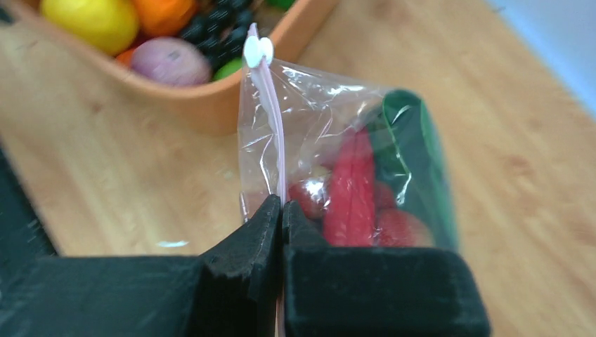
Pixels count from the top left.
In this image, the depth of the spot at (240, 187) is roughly 15.2 inches.
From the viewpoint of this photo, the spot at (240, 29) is 12.8 inches away.
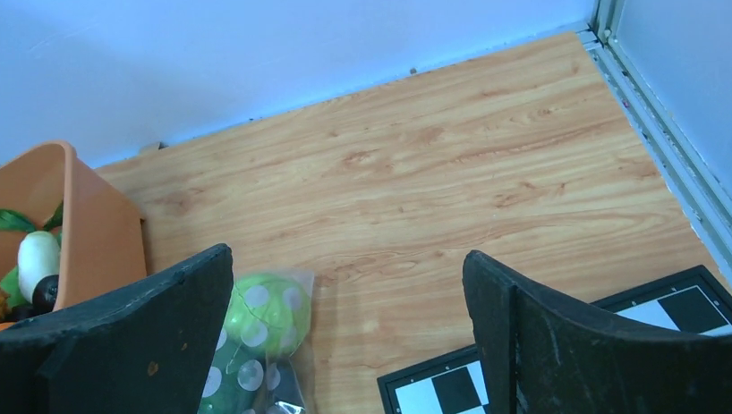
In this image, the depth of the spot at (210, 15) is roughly 22.5 inches.
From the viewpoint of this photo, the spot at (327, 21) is 23.3 inches away.
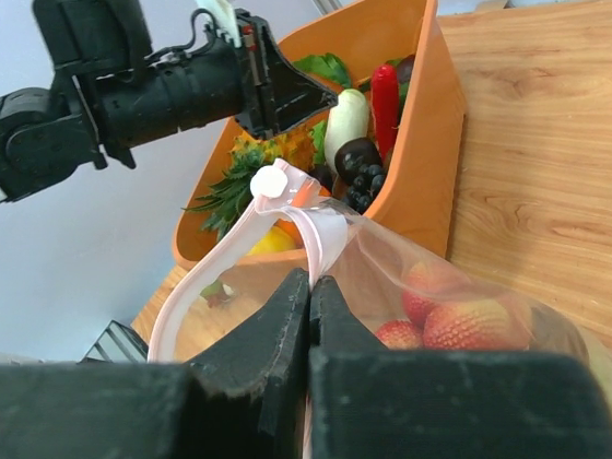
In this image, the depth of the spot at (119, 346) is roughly 30.7 inches.
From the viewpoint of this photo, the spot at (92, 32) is 12.2 inches away.
